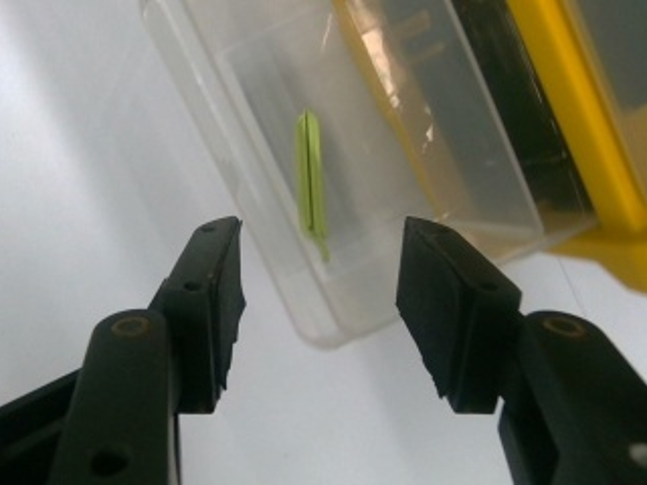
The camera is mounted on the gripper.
Of the two, point (633,142) and point (1,279), which is closest to the camera? Tell me briefly.
Point (633,142), by the look of it.
10 centimetres: is point (265,257) farther than that from the camera? Reply YES or NO.
YES
Ranking point (603,102) and point (300,304) by distance from the camera, which comes out farther? Tell me briefly.
It would be point (300,304).
Find the distance between point (320,63) and point (249,318). Give it in centimeters. Tell me briefly.
I get 13.5 centimetres.
Give me the depth of point (320,63). Give it in centimeters. Tell me briefly.
Approximately 22.2 centimetres.
what depth is point (249,318) at
Give it in centimeters. Tell me briefly.
22.8 centimetres from the camera.
